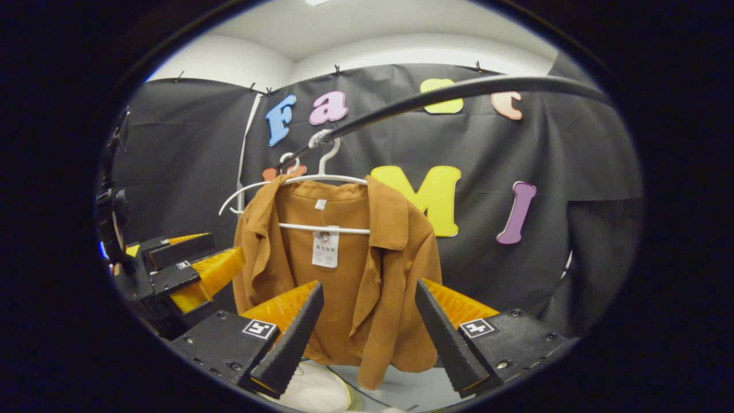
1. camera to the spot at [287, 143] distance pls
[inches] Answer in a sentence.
The distance from the camera to the spot at [287, 143] is 33.3 in.
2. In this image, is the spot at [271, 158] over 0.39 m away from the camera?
yes
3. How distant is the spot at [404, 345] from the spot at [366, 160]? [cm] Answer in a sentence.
From the spot at [366, 160] to the spot at [404, 345] it is 71.8 cm.
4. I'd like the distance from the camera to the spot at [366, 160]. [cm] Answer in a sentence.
The spot at [366, 160] lies at roughly 73.2 cm from the camera.
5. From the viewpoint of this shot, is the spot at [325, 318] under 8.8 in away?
no
